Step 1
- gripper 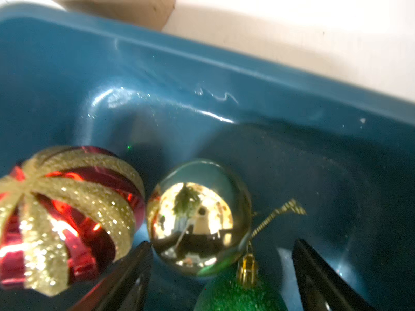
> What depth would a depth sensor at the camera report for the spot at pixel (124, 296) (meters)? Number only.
0.081
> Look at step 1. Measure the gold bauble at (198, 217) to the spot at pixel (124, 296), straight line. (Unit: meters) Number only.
0.046
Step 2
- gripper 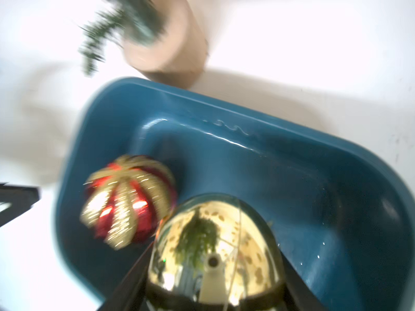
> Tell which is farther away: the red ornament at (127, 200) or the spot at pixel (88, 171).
spot at pixel (88, 171)
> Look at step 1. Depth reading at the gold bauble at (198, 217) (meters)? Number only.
0.081
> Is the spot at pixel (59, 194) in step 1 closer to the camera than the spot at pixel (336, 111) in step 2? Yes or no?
yes
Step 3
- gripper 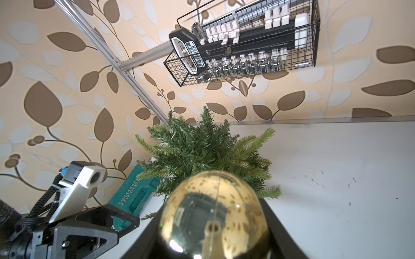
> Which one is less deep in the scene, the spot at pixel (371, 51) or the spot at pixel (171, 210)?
spot at pixel (171, 210)
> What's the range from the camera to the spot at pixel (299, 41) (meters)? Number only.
0.267
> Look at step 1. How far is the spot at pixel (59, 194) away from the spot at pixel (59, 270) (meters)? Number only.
0.032
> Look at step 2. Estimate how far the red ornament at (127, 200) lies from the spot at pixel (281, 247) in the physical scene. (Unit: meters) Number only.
0.135
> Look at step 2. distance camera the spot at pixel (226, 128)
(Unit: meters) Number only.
0.164
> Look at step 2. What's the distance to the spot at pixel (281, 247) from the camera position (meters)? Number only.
0.156
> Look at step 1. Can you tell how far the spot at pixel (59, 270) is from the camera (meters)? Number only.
0.084
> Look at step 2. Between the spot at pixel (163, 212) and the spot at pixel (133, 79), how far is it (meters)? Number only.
0.104
